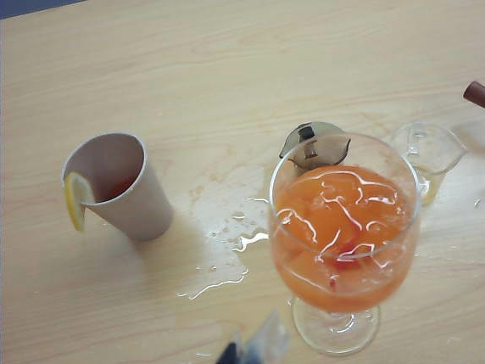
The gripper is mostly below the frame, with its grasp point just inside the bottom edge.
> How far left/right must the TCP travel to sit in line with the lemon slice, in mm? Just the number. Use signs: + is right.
-150
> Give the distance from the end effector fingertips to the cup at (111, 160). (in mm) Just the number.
320
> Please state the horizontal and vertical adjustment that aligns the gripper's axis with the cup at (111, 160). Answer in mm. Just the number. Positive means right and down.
(-151, 62)
